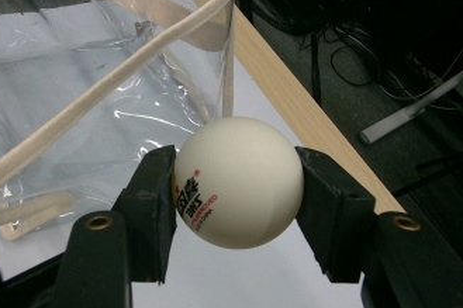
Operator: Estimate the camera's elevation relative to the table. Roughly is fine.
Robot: 0.31 meters
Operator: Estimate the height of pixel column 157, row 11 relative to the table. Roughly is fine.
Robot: 0.13 meters
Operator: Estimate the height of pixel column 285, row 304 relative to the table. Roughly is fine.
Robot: 0.00 meters
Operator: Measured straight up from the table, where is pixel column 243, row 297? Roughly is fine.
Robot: 0.00 meters
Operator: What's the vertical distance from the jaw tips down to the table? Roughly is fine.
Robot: 0.22 meters
